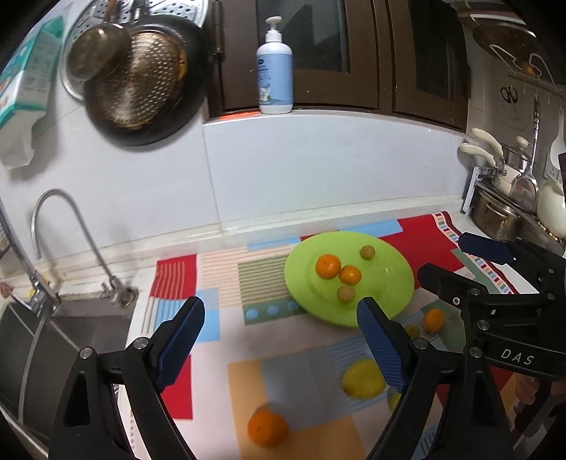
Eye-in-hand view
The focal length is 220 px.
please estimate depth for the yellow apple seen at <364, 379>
Relative to the camera, the yellow apple seen at <364, 379> sits at a depth of 17.5cm.
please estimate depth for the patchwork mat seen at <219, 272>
Relative to the camera, the patchwork mat seen at <219, 272> sits at a depth of 37.6cm.
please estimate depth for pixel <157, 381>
Relative to the camera, pixel <157, 381> sits at a depth of 5.4cm.
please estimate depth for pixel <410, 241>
Relative to the camera, pixel <410, 241> sits at a depth of 41.4cm.
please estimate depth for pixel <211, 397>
Relative to the camera, pixel <211, 397> sits at a depth of 19.9cm.
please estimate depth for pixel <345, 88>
Relative to the camera, pixel <345, 88> sits at a depth of 35.7cm.
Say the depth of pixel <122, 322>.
Pixel <122, 322> has a depth from the camera of 30.1cm.
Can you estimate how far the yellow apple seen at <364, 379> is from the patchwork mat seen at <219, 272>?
The distance of the patchwork mat seen at <219, 272> from the yellow apple seen at <364, 379> is about 29.0cm.
